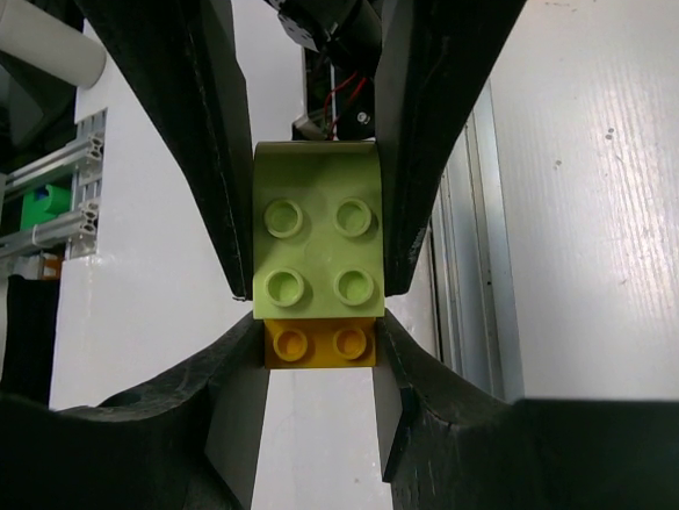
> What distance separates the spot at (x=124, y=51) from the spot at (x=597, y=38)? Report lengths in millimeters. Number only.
404
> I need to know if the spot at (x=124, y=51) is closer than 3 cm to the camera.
no
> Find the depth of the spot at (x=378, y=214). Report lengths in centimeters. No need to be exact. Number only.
11
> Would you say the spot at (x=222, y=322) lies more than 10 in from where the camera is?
yes
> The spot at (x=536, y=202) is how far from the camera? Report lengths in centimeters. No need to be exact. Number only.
36
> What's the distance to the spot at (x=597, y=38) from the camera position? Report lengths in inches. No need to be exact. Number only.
14
